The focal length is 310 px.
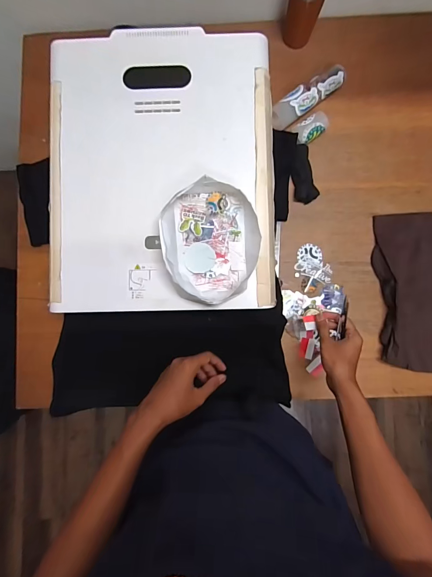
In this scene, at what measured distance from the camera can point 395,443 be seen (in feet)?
4.70

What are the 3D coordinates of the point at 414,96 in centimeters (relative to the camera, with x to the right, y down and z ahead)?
(46.9, -45.3, 74.3)

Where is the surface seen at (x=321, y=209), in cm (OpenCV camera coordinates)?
(24.1, -18.1, 72.2)

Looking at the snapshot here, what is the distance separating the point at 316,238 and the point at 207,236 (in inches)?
12.00

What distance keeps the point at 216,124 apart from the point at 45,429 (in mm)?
1510

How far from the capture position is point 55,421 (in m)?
1.45

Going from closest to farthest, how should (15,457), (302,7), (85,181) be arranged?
(85,181) < (302,7) < (15,457)

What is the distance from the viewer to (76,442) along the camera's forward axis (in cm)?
146.8

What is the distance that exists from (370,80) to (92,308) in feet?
2.65

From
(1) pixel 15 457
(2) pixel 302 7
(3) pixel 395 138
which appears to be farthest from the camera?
(1) pixel 15 457

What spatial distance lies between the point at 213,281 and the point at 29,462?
1488 millimetres

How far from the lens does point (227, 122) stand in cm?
56.6

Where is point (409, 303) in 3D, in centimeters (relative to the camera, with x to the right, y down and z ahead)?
(40.9, 3.2, 66.4)

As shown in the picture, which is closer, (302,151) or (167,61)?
(167,61)

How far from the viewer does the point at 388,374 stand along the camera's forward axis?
0.69m

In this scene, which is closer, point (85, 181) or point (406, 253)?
point (85, 181)

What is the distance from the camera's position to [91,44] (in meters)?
0.58

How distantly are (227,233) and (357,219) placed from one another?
36.0 centimetres

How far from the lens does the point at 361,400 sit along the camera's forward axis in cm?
49.8

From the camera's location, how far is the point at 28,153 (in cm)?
74.1

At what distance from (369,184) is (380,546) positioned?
675mm

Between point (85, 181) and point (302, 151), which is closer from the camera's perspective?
point (85, 181)

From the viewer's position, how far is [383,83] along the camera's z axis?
746 mm
